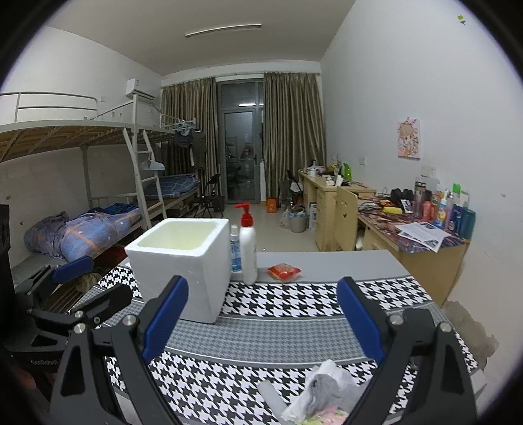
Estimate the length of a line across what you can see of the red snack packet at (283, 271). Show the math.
Physical size ≈ 7.6 cm
Endpoints: (268, 267), (296, 276)
Apparent size = √((296 - 268)² + (276 - 267)²) = 29 px
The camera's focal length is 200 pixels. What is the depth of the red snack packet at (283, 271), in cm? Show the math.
Depth = focal length × physical size / apparent size = 200 × 7.6 / 29 = 52.4 cm
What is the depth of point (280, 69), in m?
3.12
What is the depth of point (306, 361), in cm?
26.6
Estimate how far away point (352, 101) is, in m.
2.06
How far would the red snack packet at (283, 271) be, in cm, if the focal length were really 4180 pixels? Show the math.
Depth = focal length × physical size / apparent size = 4180 × 7.6 / 29 = 1095.4 cm
